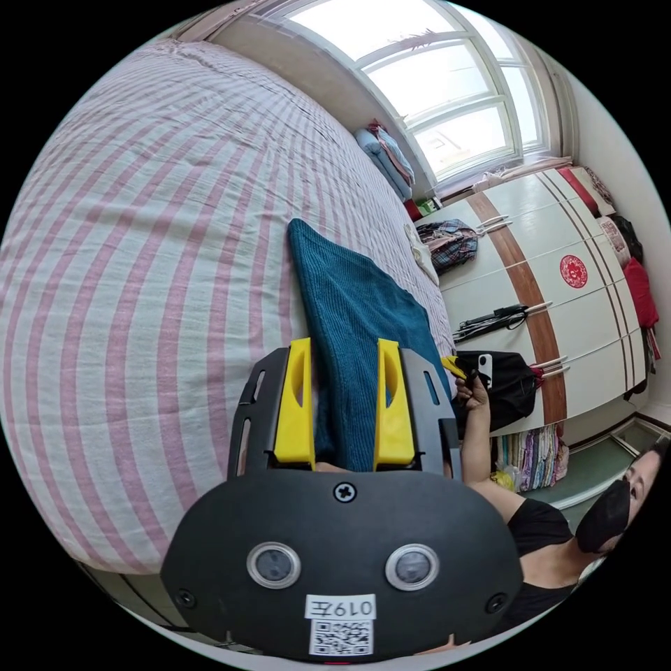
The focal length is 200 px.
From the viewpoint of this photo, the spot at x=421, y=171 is 84.4 inches away.
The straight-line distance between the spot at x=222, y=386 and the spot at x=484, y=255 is 120.8 inches.
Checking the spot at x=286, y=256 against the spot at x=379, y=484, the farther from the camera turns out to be the spot at x=286, y=256.
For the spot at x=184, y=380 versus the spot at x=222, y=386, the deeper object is the spot at x=222, y=386.
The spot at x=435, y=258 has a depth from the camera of 89.5 inches.
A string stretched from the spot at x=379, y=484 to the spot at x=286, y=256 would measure 13.5 inches.
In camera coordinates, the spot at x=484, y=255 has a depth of 82.4 inches.
